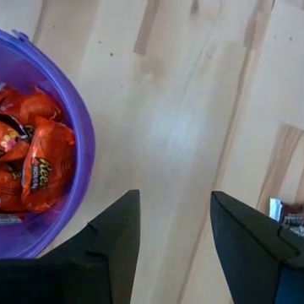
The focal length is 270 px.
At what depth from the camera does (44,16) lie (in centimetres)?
25.9

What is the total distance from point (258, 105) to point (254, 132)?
0.029 metres

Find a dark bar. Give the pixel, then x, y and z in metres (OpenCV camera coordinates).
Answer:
(299, 218), at (0.160, 0.072, 0.295)

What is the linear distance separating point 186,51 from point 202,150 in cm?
10.4

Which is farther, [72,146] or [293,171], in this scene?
[293,171]

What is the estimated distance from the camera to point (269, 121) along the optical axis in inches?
11.83

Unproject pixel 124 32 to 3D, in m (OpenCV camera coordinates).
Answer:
(-0.027, -0.119, 0.272)

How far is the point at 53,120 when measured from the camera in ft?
0.668

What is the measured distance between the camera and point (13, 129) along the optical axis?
18.9 centimetres

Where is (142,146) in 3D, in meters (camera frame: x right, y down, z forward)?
(-0.010, -0.005, 0.277)

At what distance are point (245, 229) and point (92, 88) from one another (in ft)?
0.743

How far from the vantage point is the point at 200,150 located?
0.288 metres

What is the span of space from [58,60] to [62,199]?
0.136 meters

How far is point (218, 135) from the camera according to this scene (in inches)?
11.44

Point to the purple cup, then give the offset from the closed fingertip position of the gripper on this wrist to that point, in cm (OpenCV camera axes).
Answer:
[77, 127], offset (-5.2, -3.4, 4.5)

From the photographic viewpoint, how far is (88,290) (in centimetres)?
4.5

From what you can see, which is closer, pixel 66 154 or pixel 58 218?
pixel 58 218

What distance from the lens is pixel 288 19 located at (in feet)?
0.992

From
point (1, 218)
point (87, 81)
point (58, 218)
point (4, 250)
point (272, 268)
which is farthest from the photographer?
point (87, 81)
